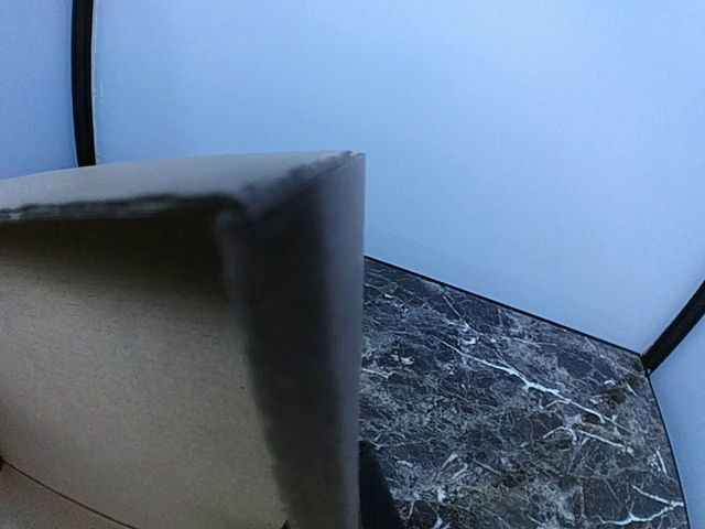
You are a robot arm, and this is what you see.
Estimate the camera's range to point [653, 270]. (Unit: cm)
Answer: About 47.8 cm
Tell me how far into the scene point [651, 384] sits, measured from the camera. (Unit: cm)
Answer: About 47.7 cm
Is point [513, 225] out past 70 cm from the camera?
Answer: No
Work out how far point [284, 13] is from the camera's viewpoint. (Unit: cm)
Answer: About 43.5 cm
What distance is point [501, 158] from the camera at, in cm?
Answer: About 47.0 cm
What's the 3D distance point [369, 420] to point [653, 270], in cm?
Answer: About 52.6 cm
